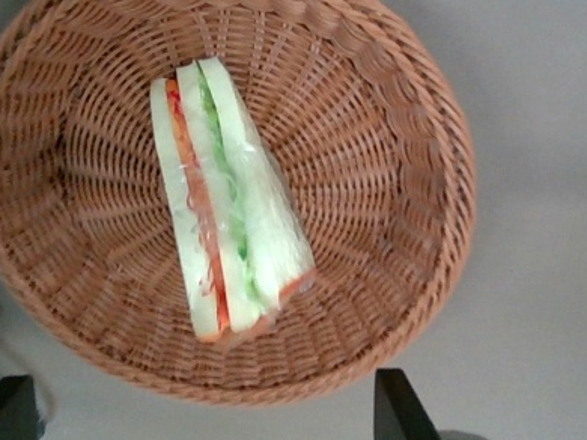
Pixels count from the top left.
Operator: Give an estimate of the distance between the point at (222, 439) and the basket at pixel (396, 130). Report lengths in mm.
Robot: ~305 millimetres
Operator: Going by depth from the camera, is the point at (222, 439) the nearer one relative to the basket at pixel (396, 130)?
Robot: no
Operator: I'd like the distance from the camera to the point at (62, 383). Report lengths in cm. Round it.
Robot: ~48 centimetres
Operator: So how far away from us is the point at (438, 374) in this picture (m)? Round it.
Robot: ~0.45 metres
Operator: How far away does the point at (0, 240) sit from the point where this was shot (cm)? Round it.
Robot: ~35 centimetres
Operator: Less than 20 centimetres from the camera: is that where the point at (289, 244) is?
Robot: no
